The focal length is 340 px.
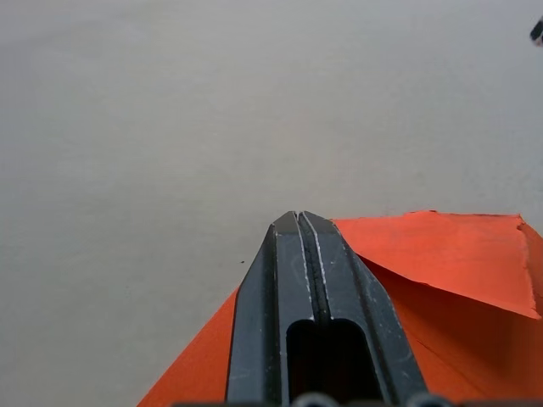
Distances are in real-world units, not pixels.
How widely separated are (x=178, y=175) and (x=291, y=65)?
82 millimetres

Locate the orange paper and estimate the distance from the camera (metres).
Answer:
[441, 255], 0.099 metres

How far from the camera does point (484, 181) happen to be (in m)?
0.141

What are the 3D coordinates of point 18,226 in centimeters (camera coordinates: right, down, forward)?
(-7.3, 0.7, 9.5)

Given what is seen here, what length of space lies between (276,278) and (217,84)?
10.4 cm

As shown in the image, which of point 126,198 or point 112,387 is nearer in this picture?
point 112,387

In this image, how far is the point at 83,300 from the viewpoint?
0.289ft

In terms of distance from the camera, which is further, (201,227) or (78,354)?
(201,227)

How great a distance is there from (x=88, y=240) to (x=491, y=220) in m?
0.138

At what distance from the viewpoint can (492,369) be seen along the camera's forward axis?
0.269 ft

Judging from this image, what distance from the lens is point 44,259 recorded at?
92 mm

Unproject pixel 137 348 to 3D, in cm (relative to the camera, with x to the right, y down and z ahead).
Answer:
(-3.4, 3.7, 8.4)

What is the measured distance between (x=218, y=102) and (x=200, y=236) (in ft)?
0.198

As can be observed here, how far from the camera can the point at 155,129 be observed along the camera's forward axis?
0.123 m

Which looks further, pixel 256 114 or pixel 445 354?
pixel 256 114

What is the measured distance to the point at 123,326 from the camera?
0.285 ft

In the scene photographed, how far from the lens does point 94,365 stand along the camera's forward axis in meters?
0.081

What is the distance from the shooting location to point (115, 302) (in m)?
0.090
